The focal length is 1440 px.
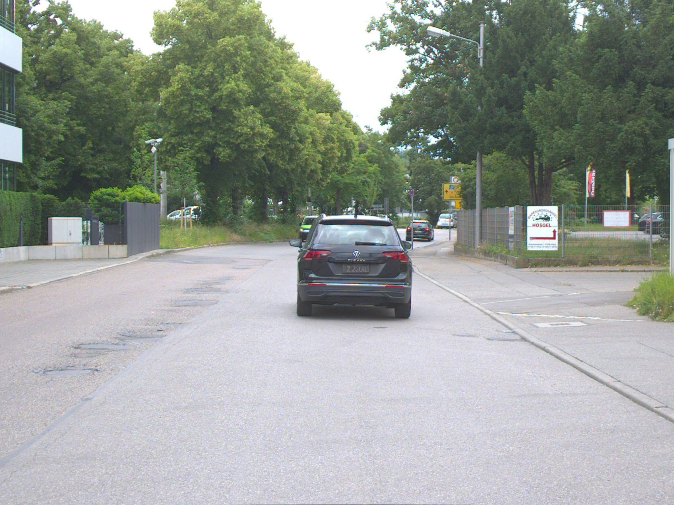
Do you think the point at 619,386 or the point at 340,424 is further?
the point at 619,386

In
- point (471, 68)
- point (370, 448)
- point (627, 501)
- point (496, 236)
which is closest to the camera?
point (627, 501)

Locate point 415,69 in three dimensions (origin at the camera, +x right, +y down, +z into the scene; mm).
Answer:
(3653, -8455, 67102)

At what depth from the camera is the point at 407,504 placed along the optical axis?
798cm

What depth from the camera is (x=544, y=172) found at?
170 ft

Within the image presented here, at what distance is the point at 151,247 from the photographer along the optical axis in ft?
174

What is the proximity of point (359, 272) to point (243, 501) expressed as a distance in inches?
548

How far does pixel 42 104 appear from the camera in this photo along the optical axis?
223 ft

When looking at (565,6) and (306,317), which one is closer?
(306,317)

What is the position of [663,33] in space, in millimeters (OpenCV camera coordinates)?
(9269, -6183, 40959)

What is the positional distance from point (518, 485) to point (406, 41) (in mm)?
53842

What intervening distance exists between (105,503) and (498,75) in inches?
1755

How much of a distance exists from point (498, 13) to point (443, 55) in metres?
3.43

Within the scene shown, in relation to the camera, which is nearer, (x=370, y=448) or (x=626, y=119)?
(x=370, y=448)

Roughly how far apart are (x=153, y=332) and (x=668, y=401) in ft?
28.8

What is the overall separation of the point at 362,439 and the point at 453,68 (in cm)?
5094

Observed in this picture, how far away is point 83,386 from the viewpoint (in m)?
13.0

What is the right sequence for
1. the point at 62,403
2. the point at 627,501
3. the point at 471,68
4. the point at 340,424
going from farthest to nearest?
the point at 471,68, the point at 62,403, the point at 340,424, the point at 627,501

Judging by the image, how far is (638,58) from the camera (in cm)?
4167

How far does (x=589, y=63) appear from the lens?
1665 inches

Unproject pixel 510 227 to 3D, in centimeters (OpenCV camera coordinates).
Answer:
(570, -81, 4746)

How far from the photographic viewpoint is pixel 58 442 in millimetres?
9873

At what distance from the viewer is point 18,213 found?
44.4 metres
